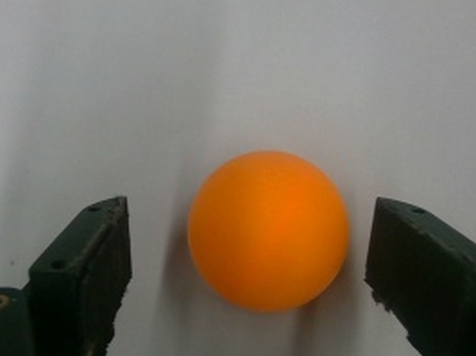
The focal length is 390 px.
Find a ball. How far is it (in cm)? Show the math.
Location: (267, 228)
Endpoints: (269, 151), (269, 312)
Size in pixels = 312 - 151 = 161 px
True size ≈ 3.8 cm
Depth = focal length · true size / size in pixels = 390 · 3.8 / 161 = 9.2 cm
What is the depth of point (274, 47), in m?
0.128
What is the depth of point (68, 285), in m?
0.063
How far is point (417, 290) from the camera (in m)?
0.077
